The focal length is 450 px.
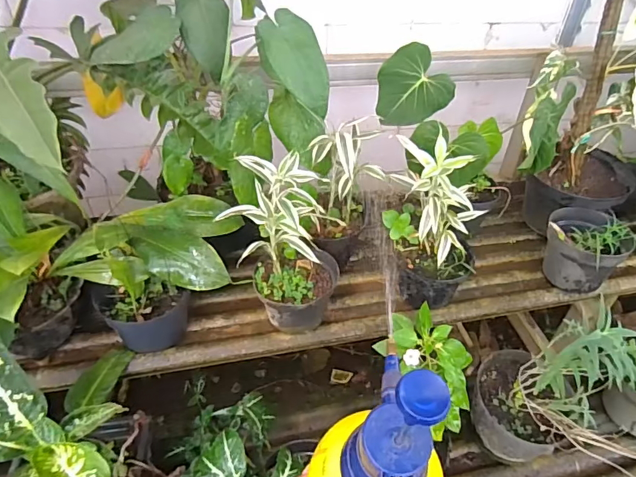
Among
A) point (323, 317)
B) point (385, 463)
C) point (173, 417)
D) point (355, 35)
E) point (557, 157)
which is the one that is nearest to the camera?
point (385, 463)

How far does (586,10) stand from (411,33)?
0.685 meters

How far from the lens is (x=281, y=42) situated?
0.774 metres

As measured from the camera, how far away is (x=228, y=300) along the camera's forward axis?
1.053 m

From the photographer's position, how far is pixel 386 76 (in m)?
1.006

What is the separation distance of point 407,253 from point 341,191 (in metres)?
0.206

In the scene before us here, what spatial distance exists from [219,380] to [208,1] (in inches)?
52.31

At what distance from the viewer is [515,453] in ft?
3.123

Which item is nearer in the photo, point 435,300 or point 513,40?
point 435,300

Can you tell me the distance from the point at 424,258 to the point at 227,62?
595 mm

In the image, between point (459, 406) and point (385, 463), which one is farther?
point (459, 406)

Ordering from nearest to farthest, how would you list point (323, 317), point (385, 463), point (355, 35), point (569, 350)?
1. point (385, 463)
2. point (569, 350)
3. point (323, 317)
4. point (355, 35)

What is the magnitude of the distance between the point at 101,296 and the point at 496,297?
871 millimetres

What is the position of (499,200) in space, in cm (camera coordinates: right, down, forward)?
(46.8, -9.9, 111.9)

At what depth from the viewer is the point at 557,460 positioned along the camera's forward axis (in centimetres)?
108.7

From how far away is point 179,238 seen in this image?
870 millimetres

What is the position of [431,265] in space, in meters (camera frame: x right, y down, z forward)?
(0.255, 0.060, 0.985)

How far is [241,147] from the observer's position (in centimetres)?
78.9

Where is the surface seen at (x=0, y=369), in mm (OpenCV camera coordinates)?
(-459, 191, 687)

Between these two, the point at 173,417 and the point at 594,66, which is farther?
the point at 173,417

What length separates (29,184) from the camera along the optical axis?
1025 millimetres

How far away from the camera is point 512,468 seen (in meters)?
1.041

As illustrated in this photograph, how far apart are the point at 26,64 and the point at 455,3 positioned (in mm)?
1380
